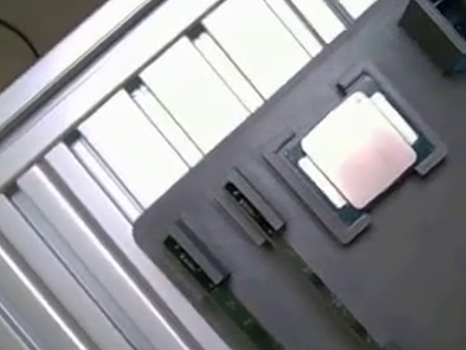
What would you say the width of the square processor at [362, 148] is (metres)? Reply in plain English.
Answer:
A grasp on the square processor at [362, 148] requires a jaw opening of about 0.044 metres.
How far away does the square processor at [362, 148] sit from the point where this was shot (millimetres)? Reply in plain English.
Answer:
The square processor at [362, 148] appears at a camera distance of 298 millimetres.
